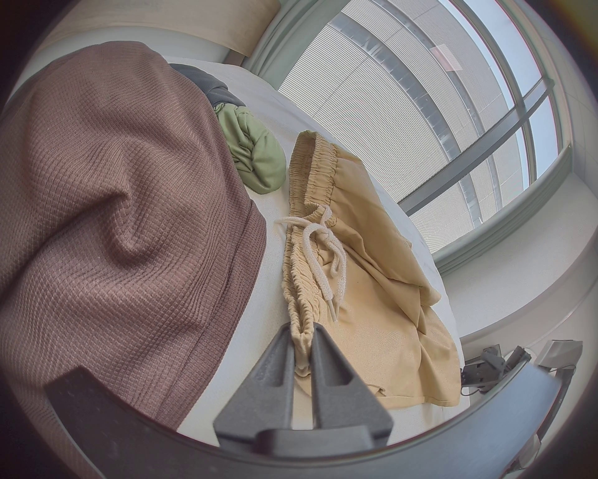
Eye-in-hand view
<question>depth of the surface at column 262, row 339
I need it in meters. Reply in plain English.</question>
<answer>In camera coordinates, the surface at column 262, row 339 has a depth of 0.099m.</answer>
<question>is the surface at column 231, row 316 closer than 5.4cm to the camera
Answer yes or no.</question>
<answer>No.</answer>
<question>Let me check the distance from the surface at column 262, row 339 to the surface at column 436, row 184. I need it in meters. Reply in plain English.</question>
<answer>Going straight from the surface at column 262, row 339 to the surface at column 436, row 184 covers 1.589m.</answer>
